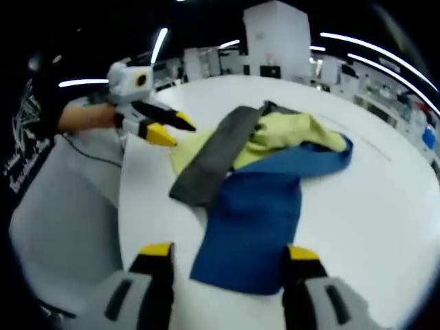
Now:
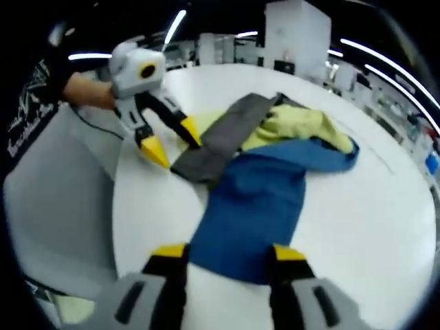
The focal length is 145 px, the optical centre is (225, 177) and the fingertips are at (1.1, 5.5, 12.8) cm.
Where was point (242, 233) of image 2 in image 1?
[243, 250]
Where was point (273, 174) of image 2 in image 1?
[267, 189]
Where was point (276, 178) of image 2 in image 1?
[270, 192]
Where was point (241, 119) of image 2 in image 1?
[231, 136]
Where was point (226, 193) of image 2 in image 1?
[223, 214]
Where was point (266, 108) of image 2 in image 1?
[255, 119]
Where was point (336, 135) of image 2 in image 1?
[327, 136]
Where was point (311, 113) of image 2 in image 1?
[298, 119]
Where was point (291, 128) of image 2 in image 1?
[280, 138]
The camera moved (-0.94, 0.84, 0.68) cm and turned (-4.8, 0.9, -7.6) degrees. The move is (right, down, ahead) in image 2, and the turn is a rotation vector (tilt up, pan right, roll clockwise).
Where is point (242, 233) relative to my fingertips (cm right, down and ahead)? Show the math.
Match in image 1: (243, 250)
Lens distortion: small
Without the rotation = (243, 250) rotated by (4.8, -0.9, 7.6) degrees = (231, 237)
Shift in x = 231 - 242 = -11 px
Pixels from centre = 231 - 225 = 6 px
Depth = (focal length * move right - pixels from centre * move ahead) / shift = (145 * (-0.94) - 6 * 0.68) / (-11) = (-136.3 - 4.08) / (-11) = -140.38 / (-11) = 12.8 cm
Right of the camera ~ 1.5 cm
Down from the camera ~ 5.2 cm
Offset = (right, down, depth) - fingertips = (1.5, 5.2, 12.8) - (1.1, 5.5, 12.8) = (0.4, -0.3, 0.0) cm
Is that point where the fingertips would close? yes
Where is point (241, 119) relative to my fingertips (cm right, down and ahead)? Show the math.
Match in image 1: (231, 136)
Lens distortion: small
Without the rotation = (231, 136) rotated by (4.8, -0.9, 7.6) degrees = (235, 124)
Shift in x = 235 - 241 = -6 px, too small to triangulate
Estimated depth ~ 24.0 cm
Right of the camera ~ 2.8 cm
Down from the camera ~ -10.2 cm
Offset = (right, down, depth) - fingertips = (2.8, -10.2, 24.0) - (1.1, 5.5, 12.8) = (1.7, -15.7, 11.2) cm
Is that point where the fingertips would close? no
